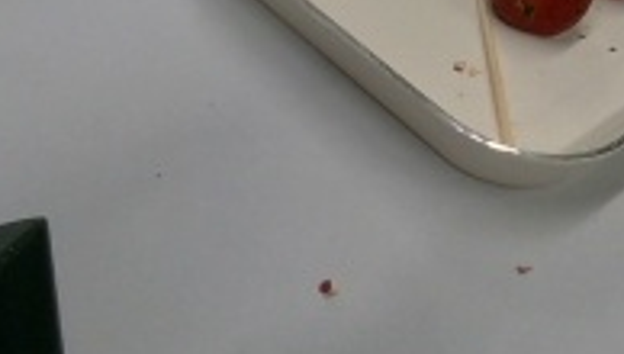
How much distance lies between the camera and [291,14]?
0.640 ft

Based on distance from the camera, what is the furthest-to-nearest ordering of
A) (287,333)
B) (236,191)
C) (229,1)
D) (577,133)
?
(229,1) > (577,133) > (236,191) > (287,333)

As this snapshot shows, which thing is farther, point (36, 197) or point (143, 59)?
point (143, 59)

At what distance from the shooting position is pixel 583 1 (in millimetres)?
204

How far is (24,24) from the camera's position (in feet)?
0.636

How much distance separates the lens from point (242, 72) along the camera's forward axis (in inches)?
7.55

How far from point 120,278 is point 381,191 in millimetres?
65

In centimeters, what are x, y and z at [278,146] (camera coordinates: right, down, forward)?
(-0.9, -0.8, 17.6)

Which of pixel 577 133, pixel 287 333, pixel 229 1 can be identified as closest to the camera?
pixel 287 333

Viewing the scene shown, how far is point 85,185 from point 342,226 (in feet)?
0.199

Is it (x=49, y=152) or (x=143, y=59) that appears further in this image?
(x=143, y=59)

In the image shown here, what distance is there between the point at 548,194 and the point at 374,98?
5.1 cm

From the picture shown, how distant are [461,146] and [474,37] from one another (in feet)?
0.184

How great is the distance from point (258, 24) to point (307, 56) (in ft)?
0.062

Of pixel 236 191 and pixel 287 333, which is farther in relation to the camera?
pixel 236 191

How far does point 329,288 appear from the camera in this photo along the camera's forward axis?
15.1 centimetres

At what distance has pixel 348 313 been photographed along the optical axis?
148 mm

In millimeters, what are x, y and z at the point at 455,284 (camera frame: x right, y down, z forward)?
(32, 24, 156)

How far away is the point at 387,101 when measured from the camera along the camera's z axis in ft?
0.600

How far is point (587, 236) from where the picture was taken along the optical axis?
0.555 ft

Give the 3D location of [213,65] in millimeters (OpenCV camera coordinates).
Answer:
(-27, -30, 192)

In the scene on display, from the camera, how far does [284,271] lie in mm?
153

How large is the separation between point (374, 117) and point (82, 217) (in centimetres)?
7.9
